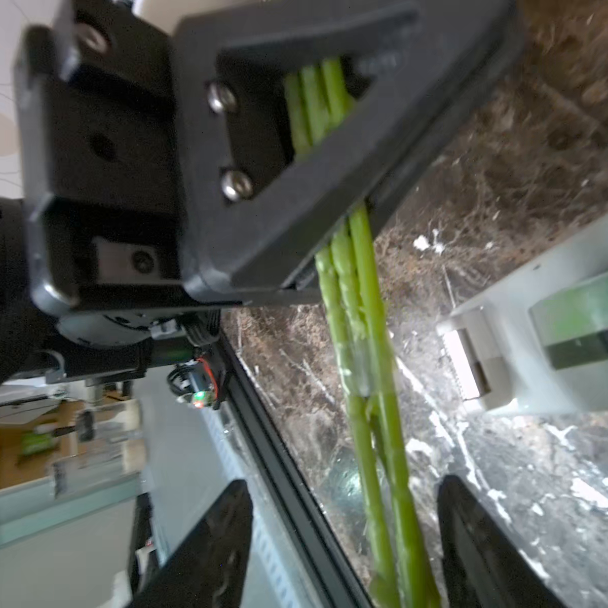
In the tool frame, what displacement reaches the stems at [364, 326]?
4 millimetres right, then 46 millimetres up, then 9 millimetres forward
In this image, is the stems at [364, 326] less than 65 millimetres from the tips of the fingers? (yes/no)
yes
